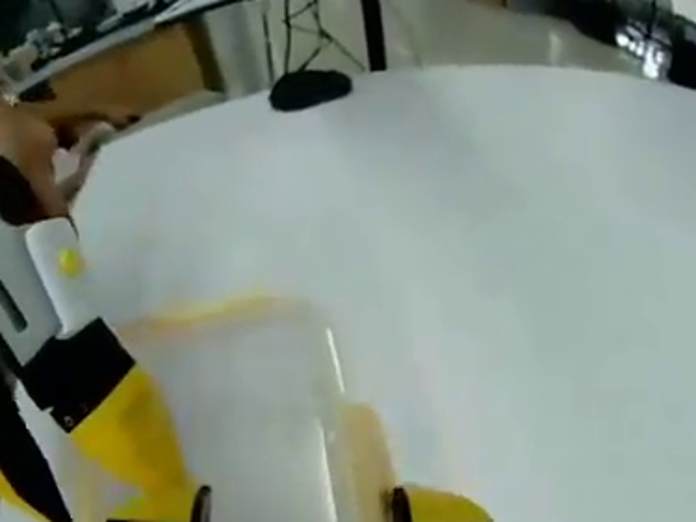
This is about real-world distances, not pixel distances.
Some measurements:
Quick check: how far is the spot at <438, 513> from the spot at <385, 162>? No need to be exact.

Estimated: 30 cm.

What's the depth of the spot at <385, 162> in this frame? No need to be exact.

34 cm from the camera.

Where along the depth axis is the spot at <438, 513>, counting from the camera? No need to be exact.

Somewhere near 8 cm.

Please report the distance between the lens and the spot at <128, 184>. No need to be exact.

37 cm or so.

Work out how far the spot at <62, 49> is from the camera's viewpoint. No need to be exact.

Depth: 142 cm.

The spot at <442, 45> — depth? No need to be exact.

It's about 276 cm away.

